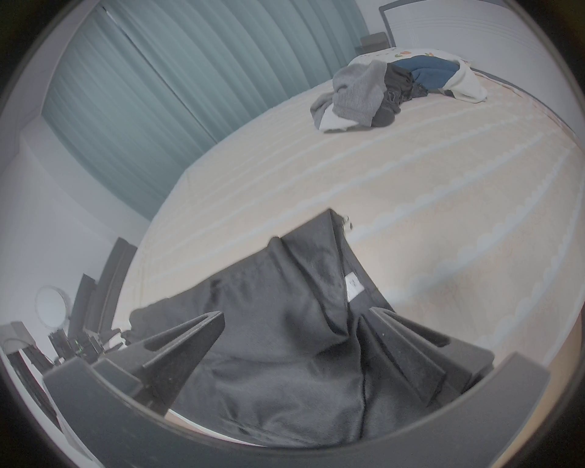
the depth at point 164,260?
Around 15.6in.
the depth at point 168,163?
Around 52.3in.
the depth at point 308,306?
Around 5.4in.
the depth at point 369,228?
Around 6.5in.
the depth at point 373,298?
Around 4.9in.
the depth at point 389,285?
Around 5.0in.
